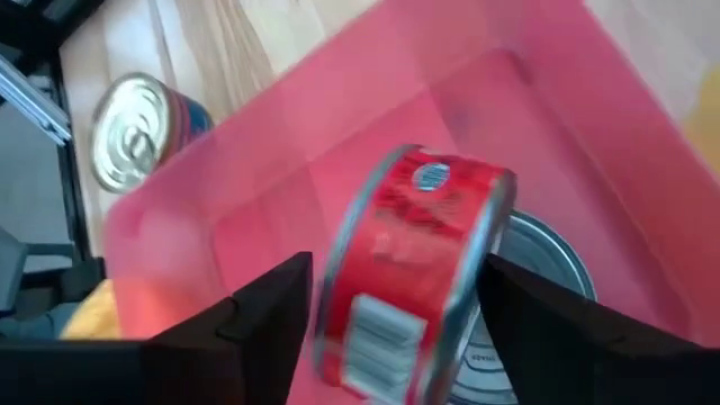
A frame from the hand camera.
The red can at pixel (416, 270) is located 0.025 m from the end effector's fingertips.
